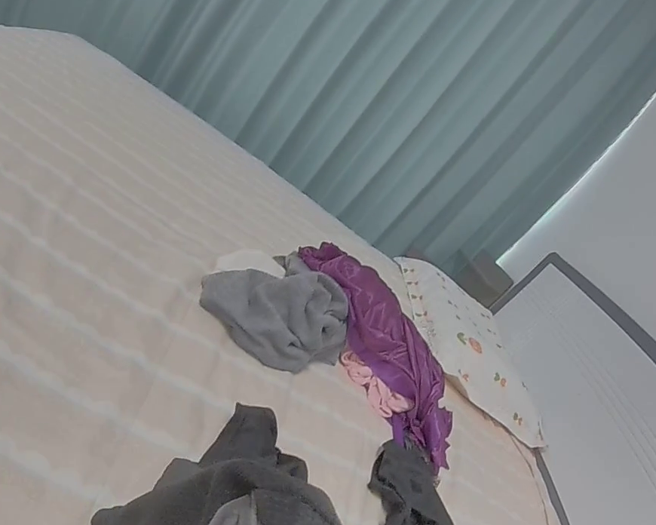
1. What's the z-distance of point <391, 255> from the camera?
187.4 centimeters.
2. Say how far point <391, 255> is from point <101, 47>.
165.2 centimeters.
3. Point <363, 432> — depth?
54.0 centimeters.
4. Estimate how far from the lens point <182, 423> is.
34.2 centimeters.
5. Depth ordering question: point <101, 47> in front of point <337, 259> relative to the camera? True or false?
False.
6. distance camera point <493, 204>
176.0 centimeters.
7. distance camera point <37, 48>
85.9 centimeters.
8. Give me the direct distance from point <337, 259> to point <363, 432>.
27.9 centimeters.
